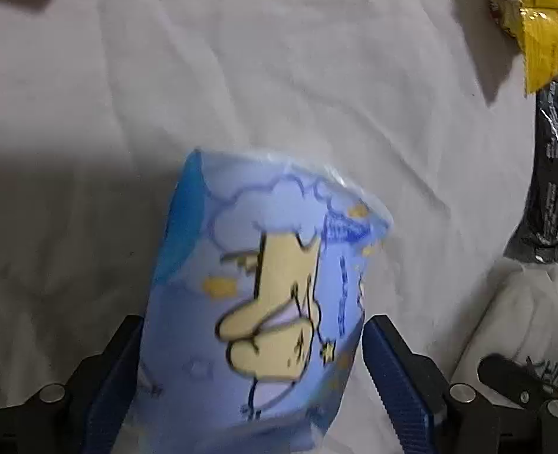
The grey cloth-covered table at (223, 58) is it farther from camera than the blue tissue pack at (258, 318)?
Yep
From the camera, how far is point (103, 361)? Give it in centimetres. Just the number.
7.8
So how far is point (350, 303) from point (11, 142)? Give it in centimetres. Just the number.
11.4
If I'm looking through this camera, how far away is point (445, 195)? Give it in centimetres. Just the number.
17.6
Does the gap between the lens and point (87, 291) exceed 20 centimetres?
Nope
